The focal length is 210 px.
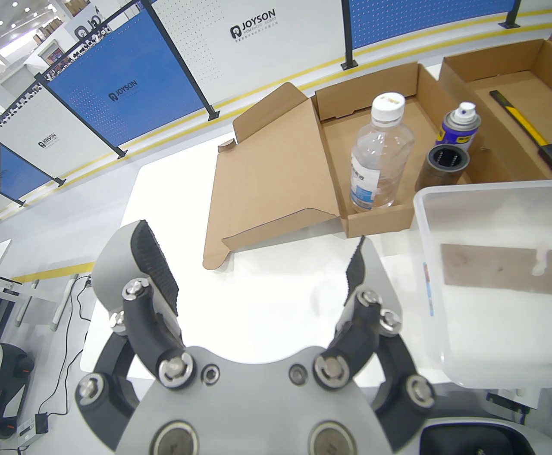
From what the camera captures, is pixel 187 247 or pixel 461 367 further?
pixel 187 247

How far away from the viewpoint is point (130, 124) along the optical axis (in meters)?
2.458

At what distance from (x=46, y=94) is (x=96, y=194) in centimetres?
120.0

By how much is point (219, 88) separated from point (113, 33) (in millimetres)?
1031

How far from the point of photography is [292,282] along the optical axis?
338 mm

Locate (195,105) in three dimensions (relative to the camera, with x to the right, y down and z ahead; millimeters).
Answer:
(-751, -1425, 2307)

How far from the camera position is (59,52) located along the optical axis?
5.632 feet

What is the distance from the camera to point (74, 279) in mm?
1773

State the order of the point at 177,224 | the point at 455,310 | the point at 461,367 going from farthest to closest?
1. the point at 177,224
2. the point at 455,310
3. the point at 461,367

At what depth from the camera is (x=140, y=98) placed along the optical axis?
219.6 cm

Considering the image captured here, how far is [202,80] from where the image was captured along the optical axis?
207.2cm

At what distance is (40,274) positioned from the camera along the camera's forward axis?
2051mm

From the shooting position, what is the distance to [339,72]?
6.297 feet

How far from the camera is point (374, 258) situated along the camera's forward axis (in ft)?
0.343

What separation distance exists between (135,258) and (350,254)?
307 mm

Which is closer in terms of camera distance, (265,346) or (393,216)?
(393,216)

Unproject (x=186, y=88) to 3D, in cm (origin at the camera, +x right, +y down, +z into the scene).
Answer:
(-79.8, -151.5, 213.8)

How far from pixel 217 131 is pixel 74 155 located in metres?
2.220

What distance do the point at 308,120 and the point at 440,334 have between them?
39.3 centimetres

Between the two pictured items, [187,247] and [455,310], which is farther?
[187,247]

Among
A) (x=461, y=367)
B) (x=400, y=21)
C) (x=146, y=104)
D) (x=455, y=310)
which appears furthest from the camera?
(x=146, y=104)

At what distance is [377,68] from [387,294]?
8.148 ft

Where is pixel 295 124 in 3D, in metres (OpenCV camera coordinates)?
(0.072, -0.220, 0.424)
